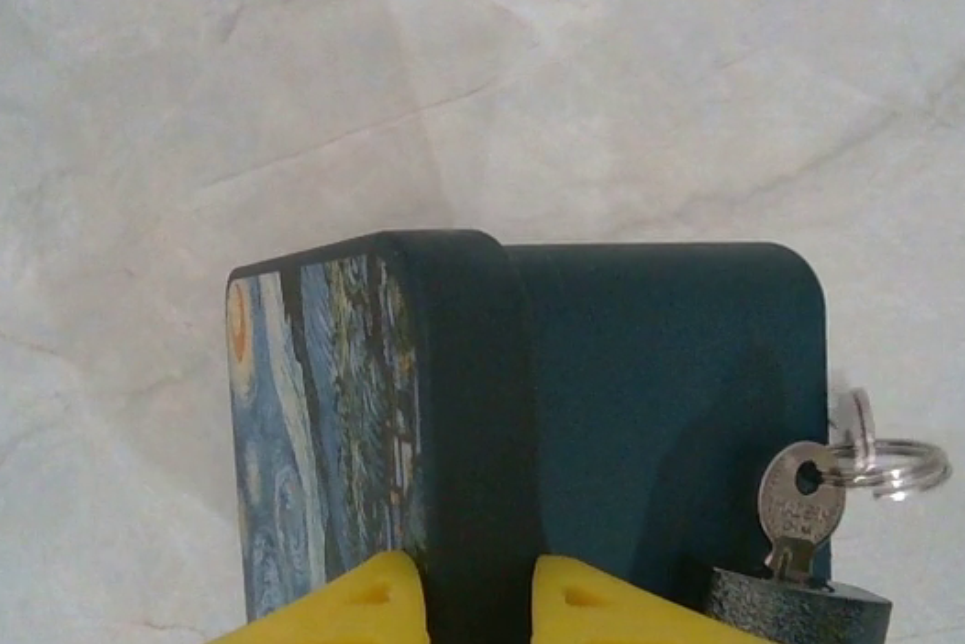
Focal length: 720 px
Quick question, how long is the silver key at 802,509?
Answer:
about 1.9 cm
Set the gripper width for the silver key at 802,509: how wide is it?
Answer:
about 1.2 cm
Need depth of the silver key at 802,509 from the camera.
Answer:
about 10.1 cm
